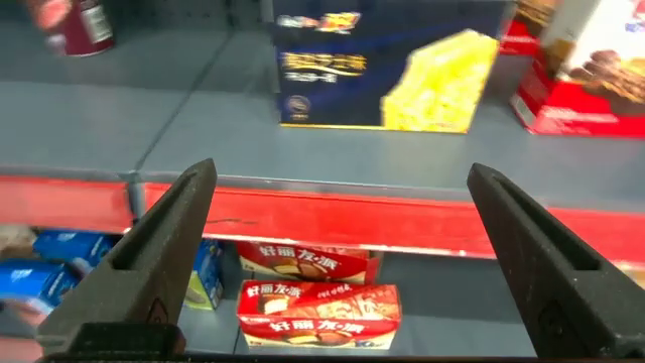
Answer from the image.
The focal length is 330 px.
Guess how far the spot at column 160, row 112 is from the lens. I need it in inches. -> 12.1 inches
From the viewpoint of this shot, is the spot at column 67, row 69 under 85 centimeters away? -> yes
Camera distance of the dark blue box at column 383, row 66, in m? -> 0.248 meters
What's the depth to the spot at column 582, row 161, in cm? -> 26.0 centimeters
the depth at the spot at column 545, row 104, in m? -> 0.267 meters
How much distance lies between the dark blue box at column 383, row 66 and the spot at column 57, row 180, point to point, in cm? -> 26.7 centimeters
